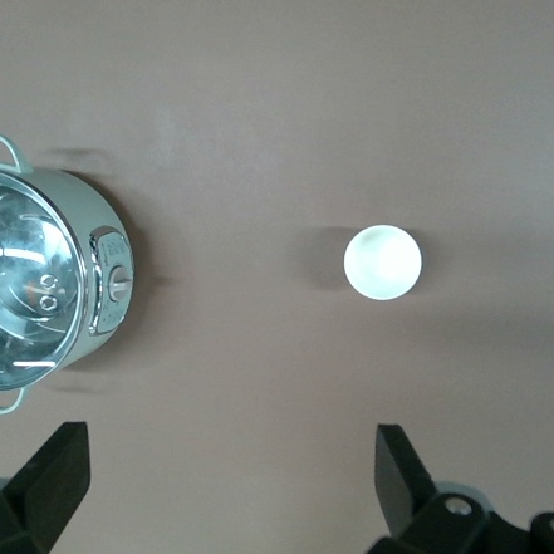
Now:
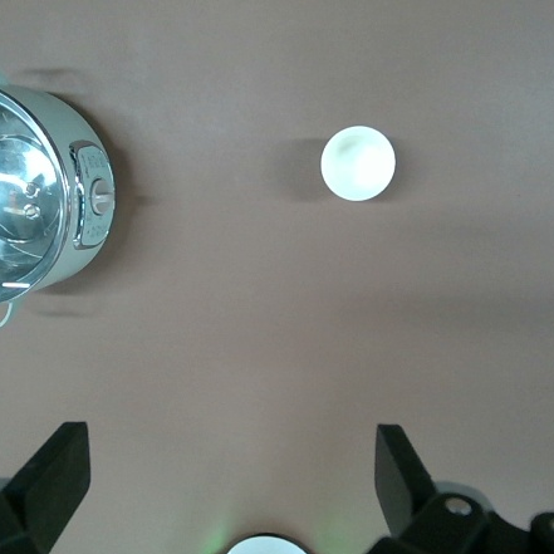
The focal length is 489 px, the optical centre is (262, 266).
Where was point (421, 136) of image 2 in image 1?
[447, 228]
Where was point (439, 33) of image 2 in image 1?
[467, 127]
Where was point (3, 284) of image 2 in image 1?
[17, 364]
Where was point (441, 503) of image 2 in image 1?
on the gripper
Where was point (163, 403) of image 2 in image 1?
[173, 487]
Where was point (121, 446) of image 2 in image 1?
[127, 528]
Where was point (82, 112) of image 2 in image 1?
[104, 192]
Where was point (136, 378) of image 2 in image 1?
[146, 459]
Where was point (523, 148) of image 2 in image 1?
out of view
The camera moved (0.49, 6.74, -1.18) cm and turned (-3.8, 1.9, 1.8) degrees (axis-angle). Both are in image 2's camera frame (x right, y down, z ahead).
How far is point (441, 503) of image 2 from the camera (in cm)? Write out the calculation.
In image 1: it moves with the camera, so can't triangulate
Depth ≈ 10.9 cm
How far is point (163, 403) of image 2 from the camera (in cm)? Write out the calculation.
In image 1: (173, 487)
Lens distortion: small
Corrected for the turn = (173, 487) rotated by (3.8, -1.9, -1.8) degrees = (165, 453)
Shift in y = 453 − 403 = 50 px
Pixels from centre = 453 − 266 = 187 px
Depth = (focal length × move down − pixels from centre × move ahead) ÷ shift = (489 × 6.74 − 187 × (-1.18)) ÷ 50 = (3295.86 − (-220.66)) ÷ 50 = 3516.52 ÷ 50 = 70.3 cm
